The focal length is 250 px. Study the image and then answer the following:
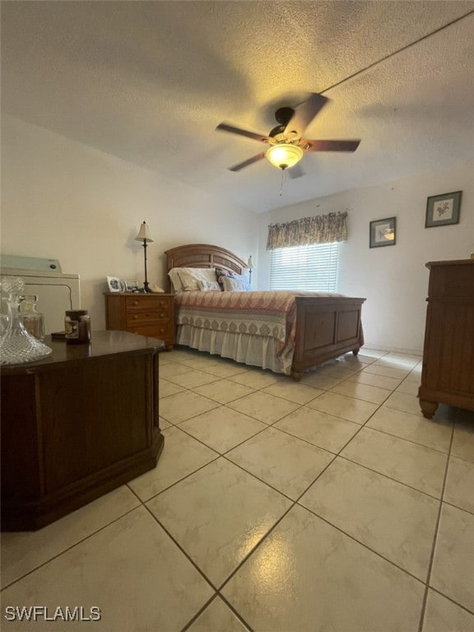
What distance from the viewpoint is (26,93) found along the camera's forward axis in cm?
206

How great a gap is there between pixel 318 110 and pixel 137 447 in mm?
2651

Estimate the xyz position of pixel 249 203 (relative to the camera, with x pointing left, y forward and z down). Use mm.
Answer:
(-229, 4492, -2015)

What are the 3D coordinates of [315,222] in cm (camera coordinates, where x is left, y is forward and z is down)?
(-131, 419, -156)

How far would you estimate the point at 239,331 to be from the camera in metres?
2.58

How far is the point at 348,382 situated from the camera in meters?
2.20

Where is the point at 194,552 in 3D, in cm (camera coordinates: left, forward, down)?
(12, 73, 69)

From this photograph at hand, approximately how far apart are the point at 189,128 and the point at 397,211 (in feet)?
9.61

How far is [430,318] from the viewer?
151cm

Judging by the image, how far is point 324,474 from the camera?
106 centimetres

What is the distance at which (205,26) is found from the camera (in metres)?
1.50

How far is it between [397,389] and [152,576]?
2.07 metres

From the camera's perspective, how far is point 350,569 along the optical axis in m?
0.69

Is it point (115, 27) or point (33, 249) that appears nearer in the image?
point (115, 27)

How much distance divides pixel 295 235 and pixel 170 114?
2.75m

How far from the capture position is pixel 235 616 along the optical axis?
59 centimetres

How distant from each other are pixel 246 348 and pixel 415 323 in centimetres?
249

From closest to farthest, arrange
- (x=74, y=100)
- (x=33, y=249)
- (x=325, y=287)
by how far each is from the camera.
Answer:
(x=74, y=100)
(x=33, y=249)
(x=325, y=287)

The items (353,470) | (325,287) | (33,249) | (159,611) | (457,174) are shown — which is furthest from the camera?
(325,287)

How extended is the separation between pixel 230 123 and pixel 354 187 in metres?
2.30

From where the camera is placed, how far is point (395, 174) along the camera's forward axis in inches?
132

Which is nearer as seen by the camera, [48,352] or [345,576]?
[345,576]
